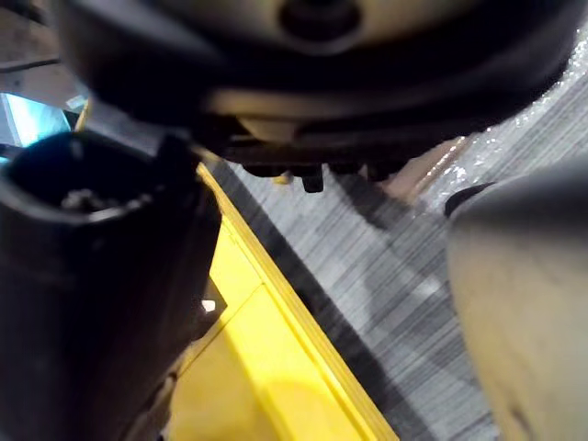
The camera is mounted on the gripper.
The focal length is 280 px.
Prompt: Assess if the surface at <408, 300> is at a larger distance from the camera than the surface at <63, 275>.
A: Yes
B: No
Response: A

Prompt: i need the depth for the surface at <237, 357>
A: 53.6 cm
B: 15.0 cm
C: 28.3 cm
Response: A

Prompt: What's the z-distance of the surface at <417, 231> from the camera?
A: 18.3 cm
B: 32.5 cm
C: 57.8 cm
Response: C

